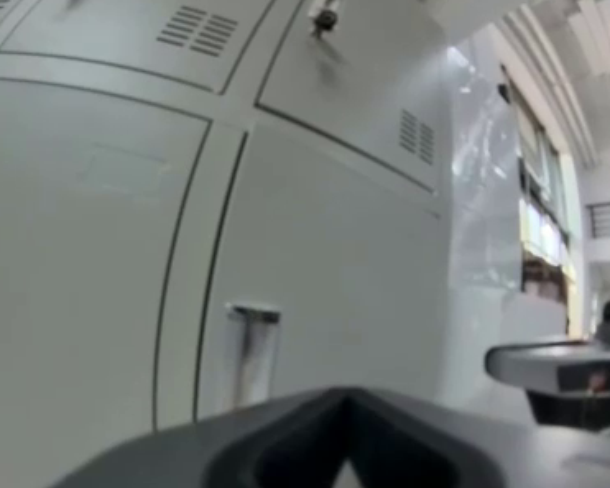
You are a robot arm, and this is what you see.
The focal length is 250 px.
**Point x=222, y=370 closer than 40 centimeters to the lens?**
Yes

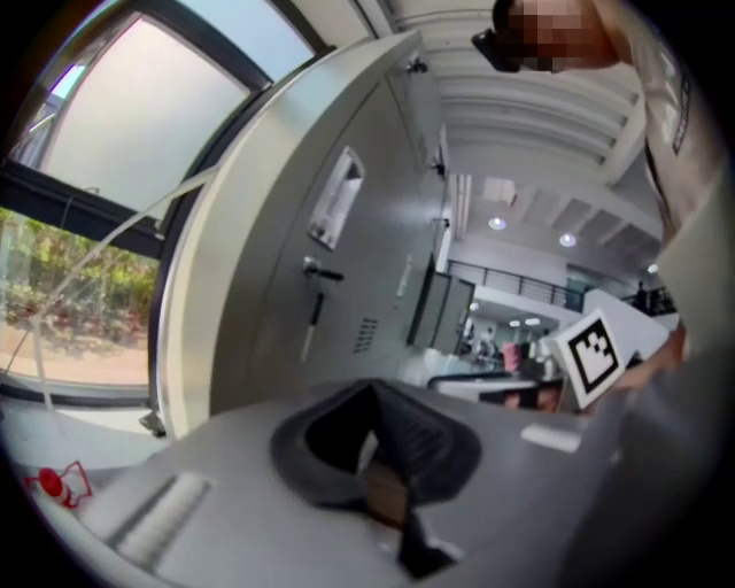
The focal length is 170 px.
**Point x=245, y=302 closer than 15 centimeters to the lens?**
Yes

